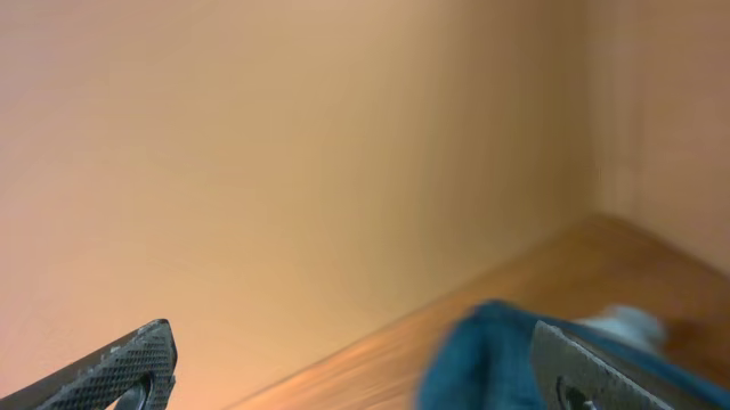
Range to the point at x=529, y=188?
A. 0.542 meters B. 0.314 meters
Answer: A
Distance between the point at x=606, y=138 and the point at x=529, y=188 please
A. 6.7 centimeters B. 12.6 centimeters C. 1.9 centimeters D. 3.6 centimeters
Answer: B
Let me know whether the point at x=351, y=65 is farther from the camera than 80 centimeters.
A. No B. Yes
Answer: A
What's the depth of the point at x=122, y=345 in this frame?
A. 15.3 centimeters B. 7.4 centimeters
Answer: B
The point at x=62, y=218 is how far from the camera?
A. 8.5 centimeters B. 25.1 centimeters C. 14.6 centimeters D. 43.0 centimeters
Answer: D
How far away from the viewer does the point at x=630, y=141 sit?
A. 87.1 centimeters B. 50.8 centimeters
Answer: B
